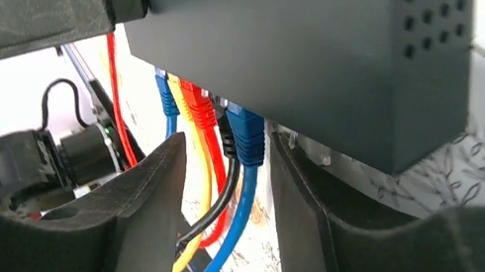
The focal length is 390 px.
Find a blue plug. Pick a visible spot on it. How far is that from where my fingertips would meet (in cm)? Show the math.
Where the fingertips would meet: pixel (228, 141), depth ≈ 14.9 cm
Blue plug: pixel (247, 136), depth ≈ 14.4 cm
Ahead = object depth - fingertip depth = 14.4 - 14.9 = -0.5 cm
Right of the fingertips ≈ 0.7 cm
Down from the fingertips ≈ -0.3 cm
Total distance = √(ahead² + right² + down²) = √((-0.5)² + 0.7² + (-0.3)²) = 0.9 cm
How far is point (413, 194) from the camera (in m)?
0.105
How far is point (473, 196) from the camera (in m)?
0.089
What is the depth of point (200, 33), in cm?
12.7
